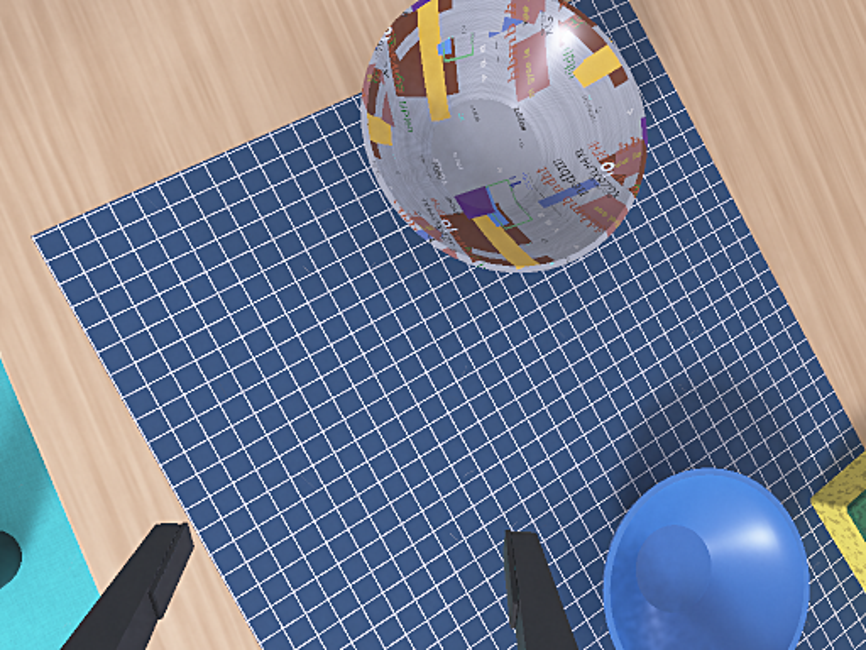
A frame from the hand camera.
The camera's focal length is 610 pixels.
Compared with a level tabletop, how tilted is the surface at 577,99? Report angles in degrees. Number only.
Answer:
44
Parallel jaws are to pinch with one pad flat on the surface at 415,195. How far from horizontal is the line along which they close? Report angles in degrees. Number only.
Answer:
45
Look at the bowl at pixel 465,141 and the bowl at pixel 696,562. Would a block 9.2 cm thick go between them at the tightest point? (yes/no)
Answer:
yes
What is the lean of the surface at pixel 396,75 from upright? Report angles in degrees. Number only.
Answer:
43
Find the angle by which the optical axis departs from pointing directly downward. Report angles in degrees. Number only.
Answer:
13
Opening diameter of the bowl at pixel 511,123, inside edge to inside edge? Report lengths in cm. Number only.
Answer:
16.0
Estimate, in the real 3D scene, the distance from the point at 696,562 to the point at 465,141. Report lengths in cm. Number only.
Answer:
30.2
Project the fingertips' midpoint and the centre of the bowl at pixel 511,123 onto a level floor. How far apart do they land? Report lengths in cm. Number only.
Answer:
20.3
